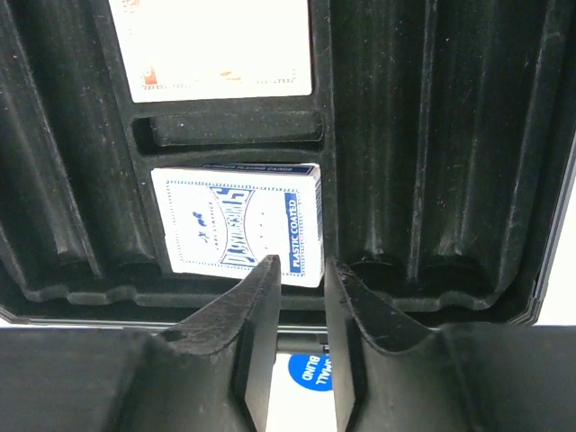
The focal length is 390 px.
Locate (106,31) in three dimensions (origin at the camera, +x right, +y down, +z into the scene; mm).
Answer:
(-86, -87, 189)

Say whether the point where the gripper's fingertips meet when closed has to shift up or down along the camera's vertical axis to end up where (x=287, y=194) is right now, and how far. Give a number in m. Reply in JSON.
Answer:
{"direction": "up", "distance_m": 0.029}

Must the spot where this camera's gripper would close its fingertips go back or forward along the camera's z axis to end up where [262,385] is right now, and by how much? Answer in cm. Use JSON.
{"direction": "back", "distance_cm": 5.8}

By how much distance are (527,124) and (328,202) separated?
4.02 inches

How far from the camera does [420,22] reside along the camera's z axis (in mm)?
168

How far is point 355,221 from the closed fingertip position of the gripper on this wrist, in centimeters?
7.7

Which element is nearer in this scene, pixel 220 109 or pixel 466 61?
pixel 466 61

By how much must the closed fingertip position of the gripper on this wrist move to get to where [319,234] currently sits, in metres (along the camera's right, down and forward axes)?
(0.012, -0.008, 0.062)

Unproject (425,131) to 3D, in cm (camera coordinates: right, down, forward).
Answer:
(6.7, -4.1, 18.6)

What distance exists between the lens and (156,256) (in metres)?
0.250

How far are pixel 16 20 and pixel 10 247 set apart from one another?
124 mm

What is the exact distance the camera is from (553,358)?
0.031 metres

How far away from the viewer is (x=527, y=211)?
0.190 meters

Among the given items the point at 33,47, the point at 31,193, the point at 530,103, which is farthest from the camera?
the point at 31,193

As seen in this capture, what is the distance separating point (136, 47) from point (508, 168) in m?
0.190

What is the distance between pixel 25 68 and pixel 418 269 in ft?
0.757

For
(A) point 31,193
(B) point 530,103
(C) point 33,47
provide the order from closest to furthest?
(B) point 530,103, (C) point 33,47, (A) point 31,193

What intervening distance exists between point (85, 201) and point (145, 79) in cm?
8.5

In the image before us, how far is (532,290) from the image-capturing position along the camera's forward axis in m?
0.192

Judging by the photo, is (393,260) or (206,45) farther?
(393,260)

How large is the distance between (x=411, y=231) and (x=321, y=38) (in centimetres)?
10.9

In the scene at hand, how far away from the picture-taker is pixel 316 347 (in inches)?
9.05

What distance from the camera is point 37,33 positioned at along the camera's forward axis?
0.640ft

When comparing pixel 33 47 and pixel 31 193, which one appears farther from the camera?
pixel 31 193

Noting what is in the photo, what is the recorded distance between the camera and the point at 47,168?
0.748 feet

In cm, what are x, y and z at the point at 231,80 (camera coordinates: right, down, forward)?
(-2.6, -6.5, 18.7)

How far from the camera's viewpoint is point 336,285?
0.108m
